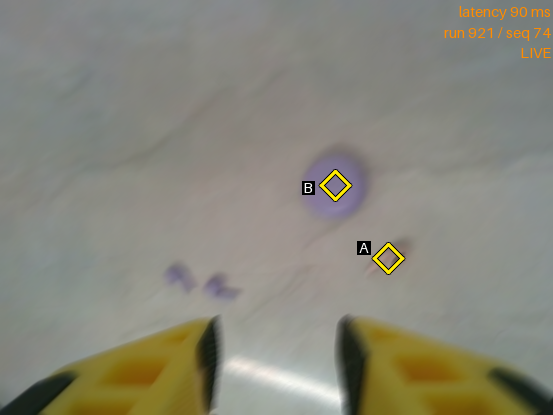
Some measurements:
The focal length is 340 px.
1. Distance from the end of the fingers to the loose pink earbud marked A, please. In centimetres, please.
My estimate: 18.7 centimeters.
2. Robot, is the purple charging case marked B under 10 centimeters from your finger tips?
no
